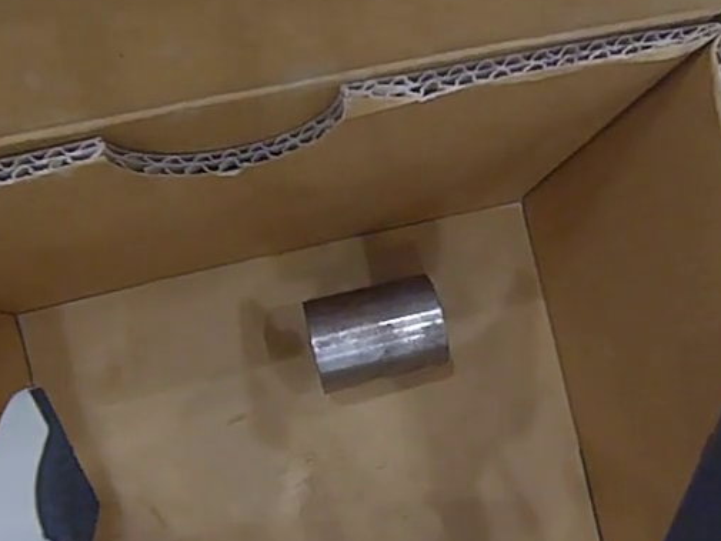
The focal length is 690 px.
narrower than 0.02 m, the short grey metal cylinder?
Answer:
no
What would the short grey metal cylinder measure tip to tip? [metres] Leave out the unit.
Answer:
0.052
